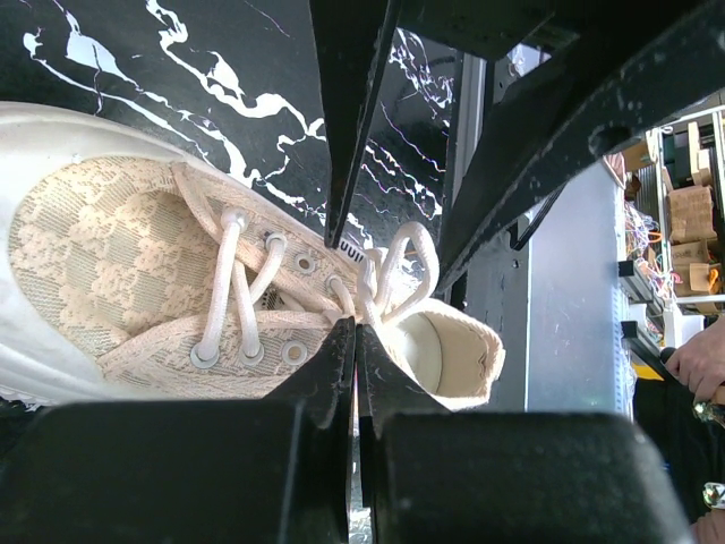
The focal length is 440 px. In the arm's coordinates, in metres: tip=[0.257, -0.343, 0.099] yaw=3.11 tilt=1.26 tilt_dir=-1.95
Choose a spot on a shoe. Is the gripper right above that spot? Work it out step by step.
Shoe: at (129, 238)
Where the gripper would land: (229, 345)
Error right in the picture ~ -0.060 m
Error up in the picture ~ 0.029 m
Picture right, in the arm's axes = (cos(yaw), sin(yaw)) = (cos(3.11), sin(3.11)) = (-1.000, 0.032)
Picture up, in the arm's axes = (-sin(yaw), cos(yaw)) = (-0.032, -1.000)
Move = error right * picture right + error up * picture up = -0.060 * (-1.000, 0.032) + 0.029 * (-0.032, -1.000) = (0.059, -0.031) m
Target = tip + move = (0.257, -0.343) + (0.059, -0.031) = (0.316, -0.374) m
Distance to move = sqrt(0.059**2 + (-0.031)**2) = 0.067 m
Lined up (within 0.02 m)? 0.067 >= 0.02, so no
